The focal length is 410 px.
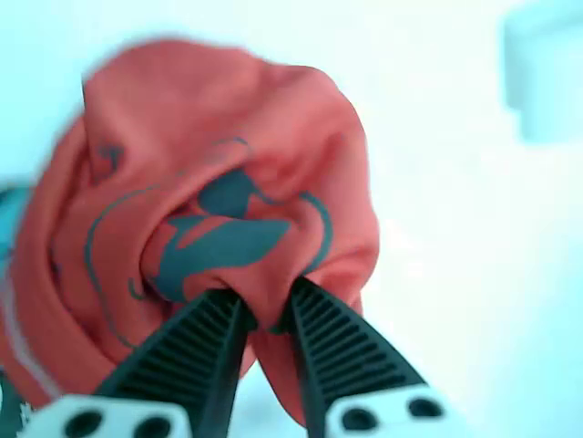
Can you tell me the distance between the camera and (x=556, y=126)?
0.723 ft

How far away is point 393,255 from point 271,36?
13.9cm

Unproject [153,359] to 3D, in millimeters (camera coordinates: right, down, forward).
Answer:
(-27, 31, 89)

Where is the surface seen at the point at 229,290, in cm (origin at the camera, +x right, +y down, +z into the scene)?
(-1.6, 2.3, 12.2)

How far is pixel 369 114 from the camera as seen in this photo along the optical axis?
0.747ft

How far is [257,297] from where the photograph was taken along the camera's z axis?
0.12 meters

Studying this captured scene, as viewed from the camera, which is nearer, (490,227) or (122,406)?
(122,406)

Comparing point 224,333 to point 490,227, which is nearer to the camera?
point 224,333

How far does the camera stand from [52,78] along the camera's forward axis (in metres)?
0.24

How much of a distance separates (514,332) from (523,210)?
73 mm

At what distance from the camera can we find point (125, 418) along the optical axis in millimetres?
72

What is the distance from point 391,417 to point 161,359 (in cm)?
4.9

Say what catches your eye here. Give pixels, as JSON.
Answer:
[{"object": "red shirt", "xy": [228, 174]}]

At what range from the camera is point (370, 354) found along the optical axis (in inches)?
3.62

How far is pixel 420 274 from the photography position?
24.1 centimetres

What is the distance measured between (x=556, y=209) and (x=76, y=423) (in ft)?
0.81

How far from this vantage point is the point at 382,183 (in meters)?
0.23
